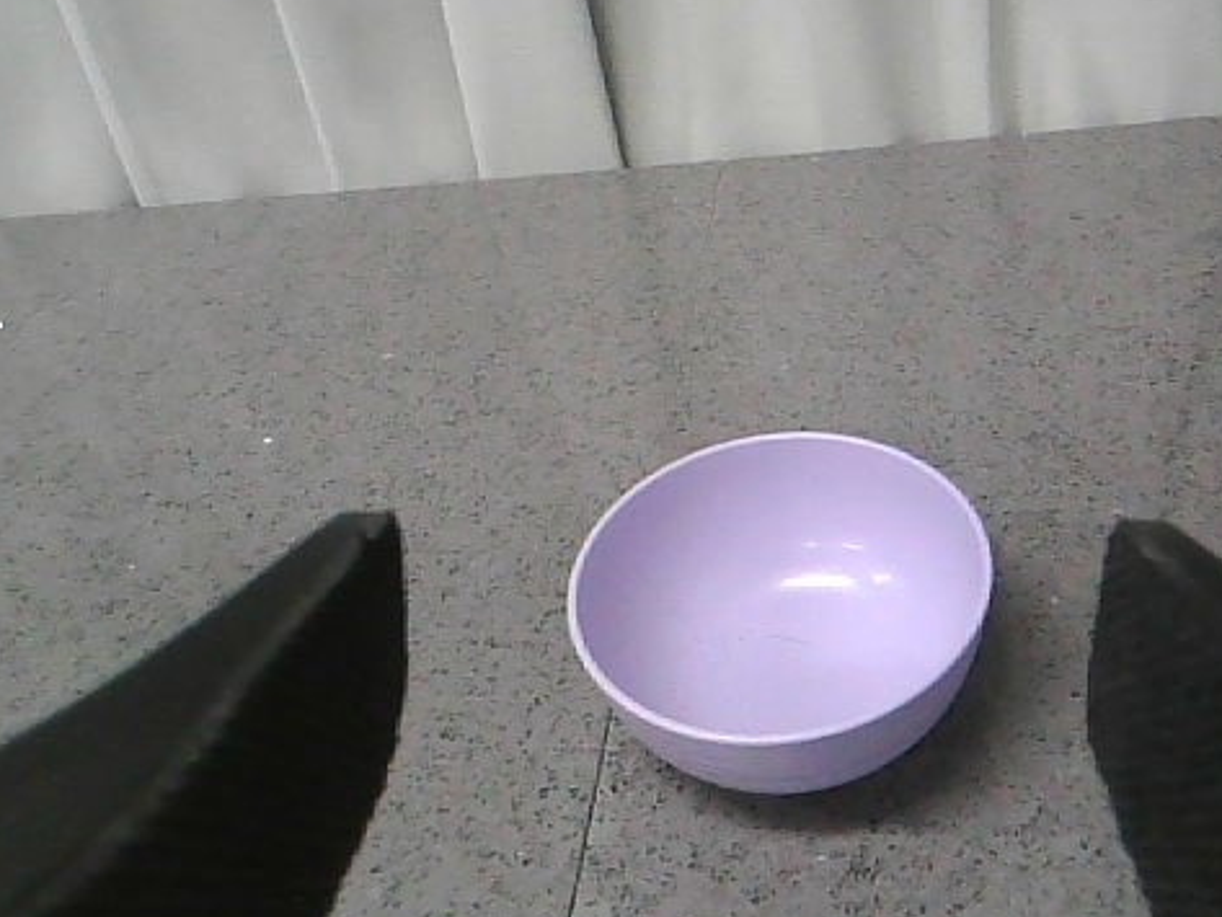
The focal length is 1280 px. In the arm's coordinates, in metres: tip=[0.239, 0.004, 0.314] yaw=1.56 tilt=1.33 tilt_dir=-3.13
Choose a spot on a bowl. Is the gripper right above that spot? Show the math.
Bowl: pixel (778, 600)
Going straight down, the gripper lands: below the image
Offset right in the image ≈ -0.009 m
Offset up in the image ≈ 0.225 m
Image right, in the arm's axes = (cos(yaw), sin(yaw)) = (cos(1.56), sin(1.56)) = (0.011, 1.000)
Image up, in the arm's axes = (-sin(yaw), cos(yaw)) = (-1.000, 0.011)
Move = offset right * image right + offset up * image up = -0.009 * (0.011, 1.000) + 0.225 * (-1.000, 0.011) = (-0.225, -0.007) m
Goal = tip + move = (0.239, 0.004) + (-0.225, -0.007) = (0.014, -0.003) m
Distance to move = sqrt((-0.225)^2 + (-0.007)^2) = 0.225 m
Lined up (within 0.02 m)? 0.225 >= 0.02, so no
